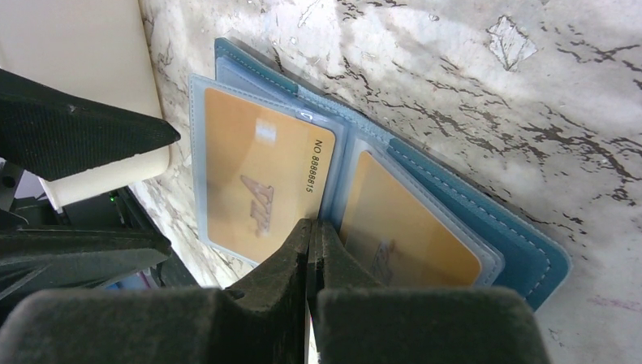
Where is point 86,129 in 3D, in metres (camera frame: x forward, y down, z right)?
(0.151, -0.022, -0.099)

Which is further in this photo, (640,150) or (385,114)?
(385,114)

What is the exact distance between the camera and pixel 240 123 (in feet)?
0.453

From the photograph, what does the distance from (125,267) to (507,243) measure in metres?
0.130

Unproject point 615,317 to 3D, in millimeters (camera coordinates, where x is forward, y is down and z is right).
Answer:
(80, 32, 70)

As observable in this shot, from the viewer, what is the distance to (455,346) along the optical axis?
0.098 ft

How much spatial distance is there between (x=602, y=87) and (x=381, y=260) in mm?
80

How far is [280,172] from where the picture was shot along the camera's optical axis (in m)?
0.141

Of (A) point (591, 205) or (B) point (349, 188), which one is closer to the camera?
(A) point (591, 205)

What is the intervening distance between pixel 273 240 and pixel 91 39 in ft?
0.560

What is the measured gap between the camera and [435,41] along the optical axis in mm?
93

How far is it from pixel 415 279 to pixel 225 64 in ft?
0.368

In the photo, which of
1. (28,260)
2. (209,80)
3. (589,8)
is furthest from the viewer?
(209,80)

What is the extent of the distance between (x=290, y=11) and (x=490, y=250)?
10.6 cm

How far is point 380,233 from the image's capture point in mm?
121

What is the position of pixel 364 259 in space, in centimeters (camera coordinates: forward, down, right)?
(12.9, 2.8, 1.6)

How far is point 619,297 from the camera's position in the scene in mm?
78

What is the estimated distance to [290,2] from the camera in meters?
0.129

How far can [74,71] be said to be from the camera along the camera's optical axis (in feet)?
0.701

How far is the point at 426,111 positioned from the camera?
101 millimetres

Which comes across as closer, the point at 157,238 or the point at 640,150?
the point at 640,150

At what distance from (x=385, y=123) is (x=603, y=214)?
2.46 inches

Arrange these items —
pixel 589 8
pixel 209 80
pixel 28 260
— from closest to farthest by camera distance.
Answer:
pixel 589 8
pixel 28 260
pixel 209 80
